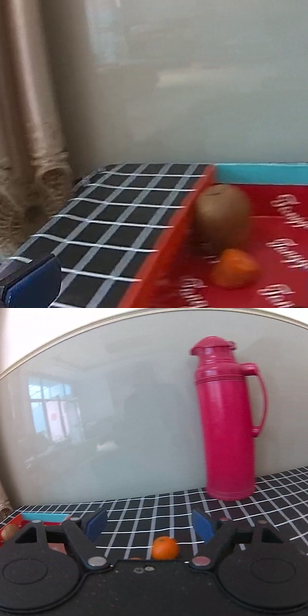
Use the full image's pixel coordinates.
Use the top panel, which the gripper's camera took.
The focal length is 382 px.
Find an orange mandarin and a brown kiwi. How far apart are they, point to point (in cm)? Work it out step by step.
Orange mandarin: at (234, 268), depth ≈ 28.0 cm
Brown kiwi: at (221, 219), depth ≈ 29.9 cm
Difference across the image ≈ 3.6 cm
Depth difference = 29.9 - 28.0 = 1.9 cm
Straight-line distance = sqrt(difference across the image^2 + depth difference^2) = sqrt(3.6^2 + 1.9^2) = 4.1 cm
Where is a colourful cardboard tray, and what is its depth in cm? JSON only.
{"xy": [172, 242], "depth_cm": 26.6}
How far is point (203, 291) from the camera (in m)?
0.283
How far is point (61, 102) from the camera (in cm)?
64.7
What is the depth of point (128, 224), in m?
0.404
